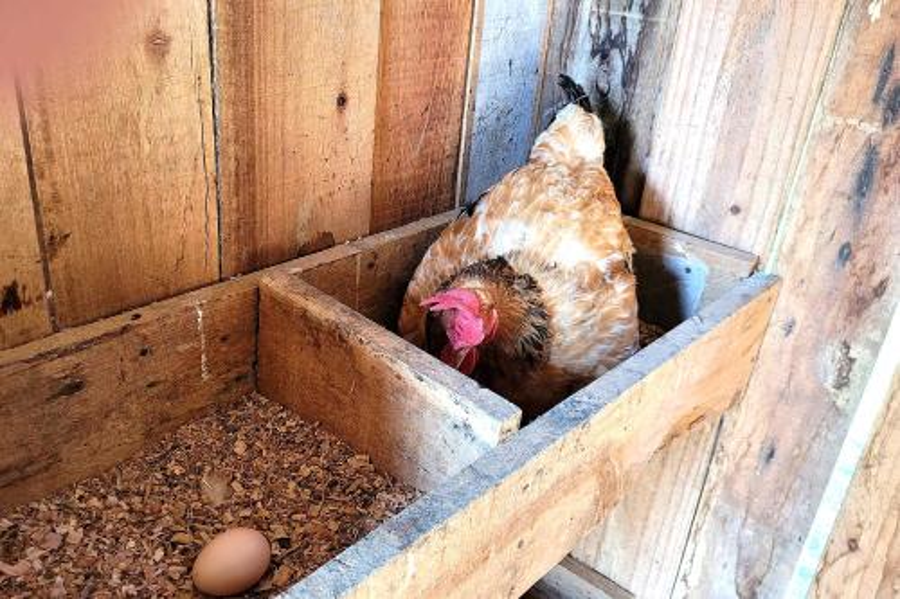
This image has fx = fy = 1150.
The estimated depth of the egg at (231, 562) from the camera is 81.9 cm.
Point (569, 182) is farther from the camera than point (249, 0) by 16.5 cm.
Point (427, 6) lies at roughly 104.2 cm from the camera.
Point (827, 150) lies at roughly 101.4 cm from the camera.
